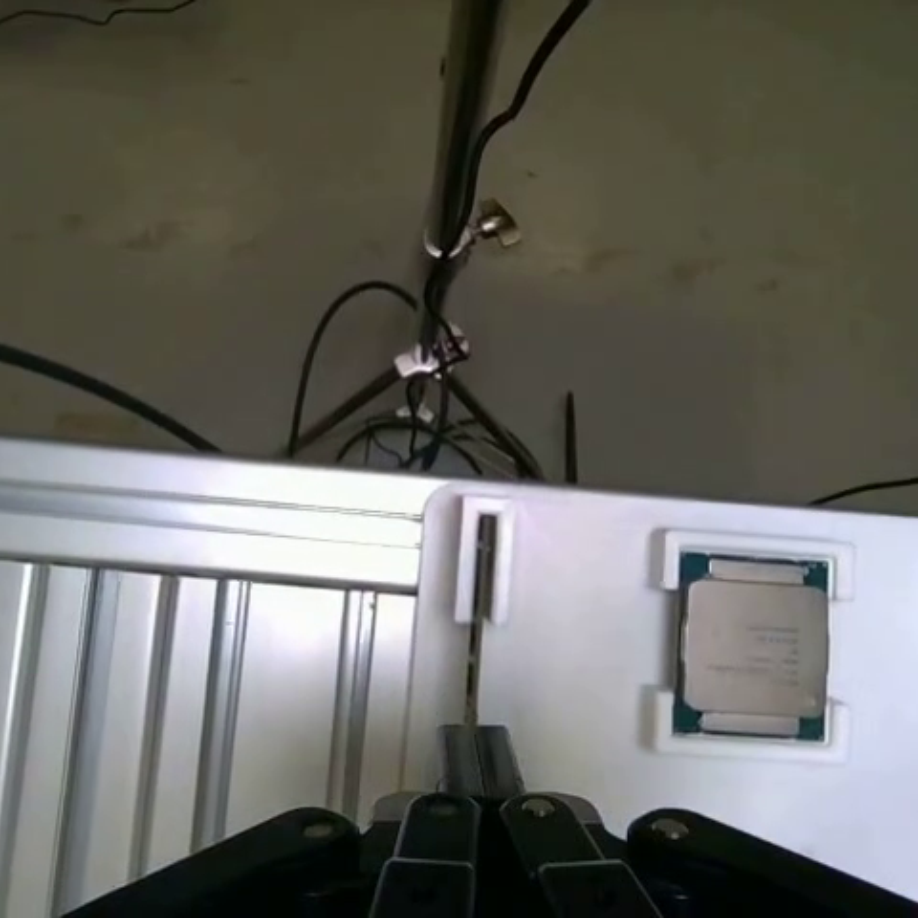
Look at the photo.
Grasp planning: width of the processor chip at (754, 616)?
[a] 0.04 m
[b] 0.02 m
[a]
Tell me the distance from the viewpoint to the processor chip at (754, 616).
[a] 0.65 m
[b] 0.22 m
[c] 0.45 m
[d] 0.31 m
[b]
